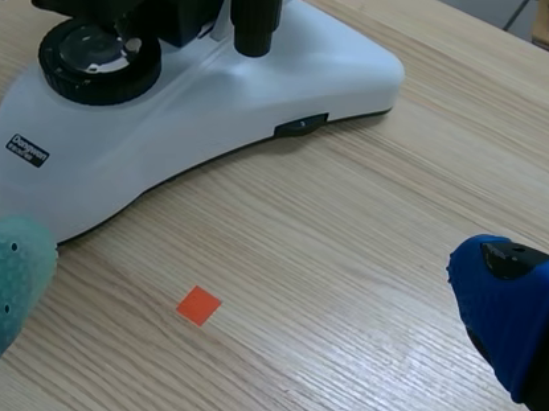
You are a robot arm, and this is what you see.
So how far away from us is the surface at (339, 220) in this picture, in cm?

34.6 centimetres

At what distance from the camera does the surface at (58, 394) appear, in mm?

264 millimetres

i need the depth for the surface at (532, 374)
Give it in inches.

3.6 inches

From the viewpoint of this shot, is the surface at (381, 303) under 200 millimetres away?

no

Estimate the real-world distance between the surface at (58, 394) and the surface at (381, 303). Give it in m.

0.188 metres

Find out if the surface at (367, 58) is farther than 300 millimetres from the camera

yes

